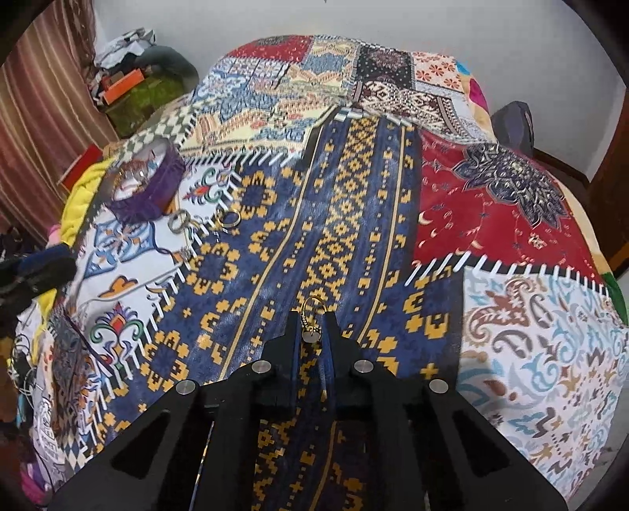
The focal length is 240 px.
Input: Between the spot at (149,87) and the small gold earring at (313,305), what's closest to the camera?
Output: the small gold earring at (313,305)
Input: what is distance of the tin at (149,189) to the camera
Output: 17.7 cm
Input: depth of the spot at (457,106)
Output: 37.4 cm
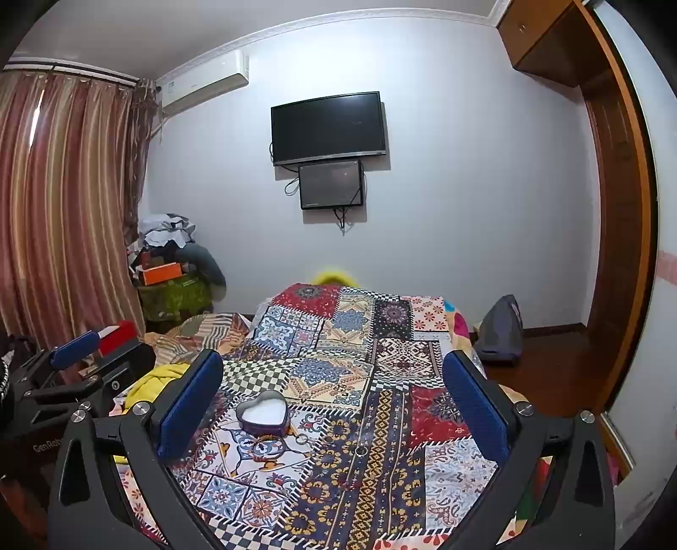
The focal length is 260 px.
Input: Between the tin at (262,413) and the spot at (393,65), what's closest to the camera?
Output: the tin at (262,413)
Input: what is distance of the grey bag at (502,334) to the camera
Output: 130.6 cm
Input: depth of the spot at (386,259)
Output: 165.5 cm
